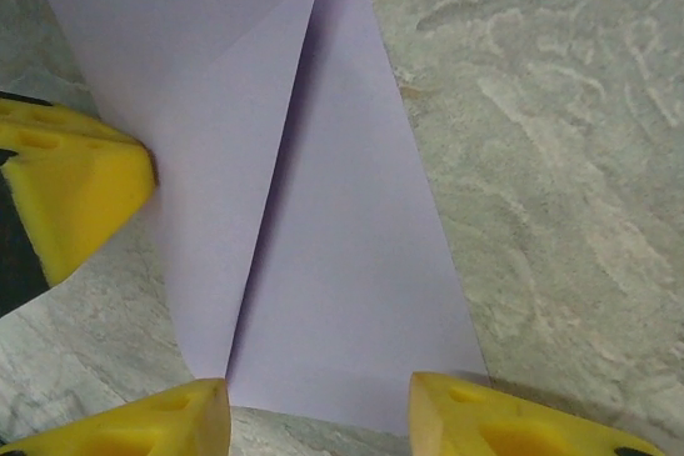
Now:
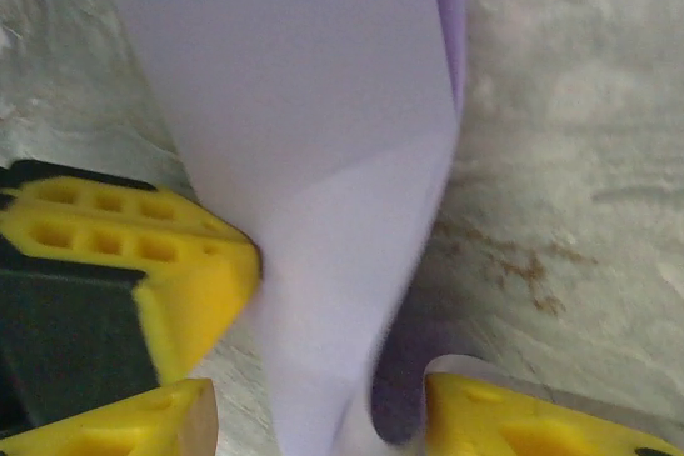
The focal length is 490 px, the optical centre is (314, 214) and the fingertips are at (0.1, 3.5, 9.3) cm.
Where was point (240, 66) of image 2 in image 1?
out of view
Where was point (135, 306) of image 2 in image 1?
[6, 184]
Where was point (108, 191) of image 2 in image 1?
out of view
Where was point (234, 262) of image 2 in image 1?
[122, 159]
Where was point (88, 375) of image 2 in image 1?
out of view
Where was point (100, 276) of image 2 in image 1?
out of view
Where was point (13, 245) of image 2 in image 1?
out of view
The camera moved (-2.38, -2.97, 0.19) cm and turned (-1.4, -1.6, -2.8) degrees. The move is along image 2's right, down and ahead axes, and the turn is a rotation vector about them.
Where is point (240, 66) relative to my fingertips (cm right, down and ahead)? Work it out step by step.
In image 1: out of view, so can't triangulate
Estimated depth: about 12.1 cm
Right of the camera = (x - centre x) * depth / focal length = (240 - 314) * 12.1 / 490 = -1.8 cm
Down from the camera = (y - centre y) * depth / focal length = (66 - 214) * 12.1 / 490 = -3.7 cm
Offset = (right, down, depth) - fingertips = (-1.8, -3.7, 12.1) - (0.1, 3.5, 9.3) = (-1.9, -7.2, 2.8) cm
Would closing now pinch that exact spot? no
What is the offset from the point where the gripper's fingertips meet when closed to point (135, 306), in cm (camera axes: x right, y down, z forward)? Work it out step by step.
In image 1: (6, 184)
Lens distortion: small
Without the rotation = (6, 184) rotated by (1.4, 1.6, 2.8) degrees = (26, 158)
Disparity in y = 158 - 306 = -148 px
Pixels from centre = 158 - 214 = -56 px
Depth = (focal length * move down - pixels from centre * move ahead) / disparity = (490 * (-2.97) - (-56) * 0.19) / (-148) = (-1455.3 - (-10.64)) / (-148) = -1444.66 / (-148) = 9.8 cm
Right of the camera = (x - centre x) * depth / focal length = (135 - 314) * 9.8 / 490 = -3.6 cm
Down from the camera = (y - centre y) * depth / focal length = (306 - 214) * 9.8 / 490 = 1.8 cm
Offset = (right, down, depth) - fingertips = (-3.6, 1.8, 9.8) - (0.1, 3.5, 9.3) = (-3.7, -1.7, 0.5) cm
Would closing now pinch that exact spot? maybe
